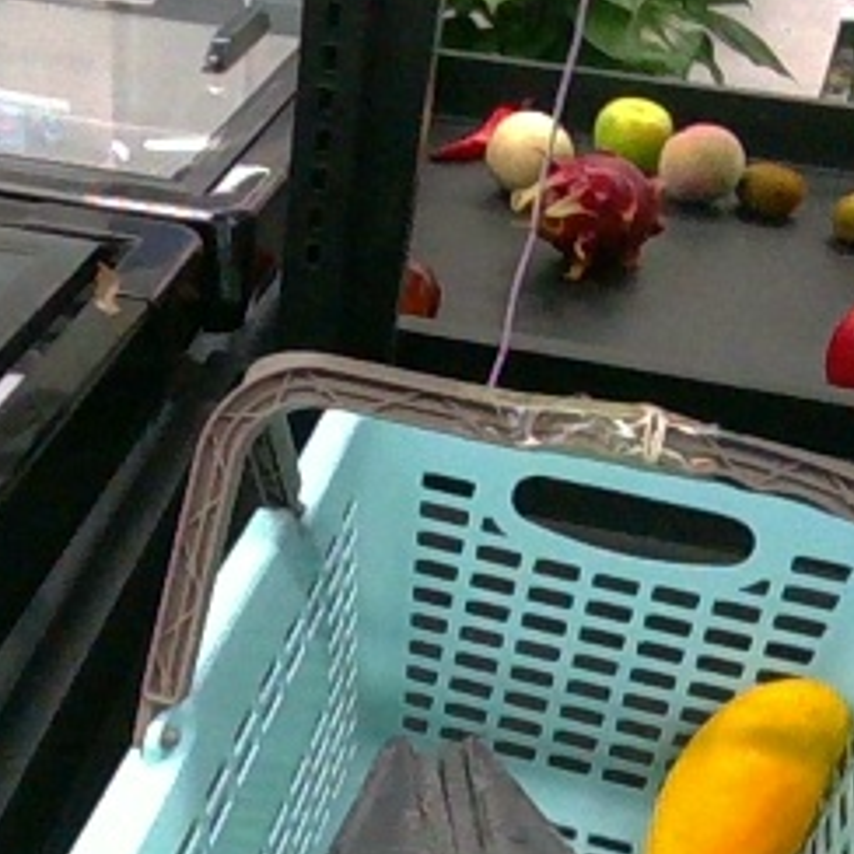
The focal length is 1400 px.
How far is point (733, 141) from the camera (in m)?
1.423
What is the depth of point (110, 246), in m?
0.871
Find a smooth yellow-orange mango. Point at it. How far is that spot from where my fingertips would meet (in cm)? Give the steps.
Where the fingertips would meet: pixel (428, 775), depth ~ 10.2 cm
Smooth yellow-orange mango: pixel (750, 782), depth ~ 61.4 cm
Forward = object depth - fingertip depth = 61.4 - 10.2 = 51.2 cm
Right of the fingertips ~ 19.4 cm
Down from the fingertips ~ 9.6 cm
Distance = sqrt(forward**2 + right**2 + down**2) = sqrt(51.2**2 + 19.4**2 + 9.6**2) = 55.6 cm
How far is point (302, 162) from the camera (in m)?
0.874
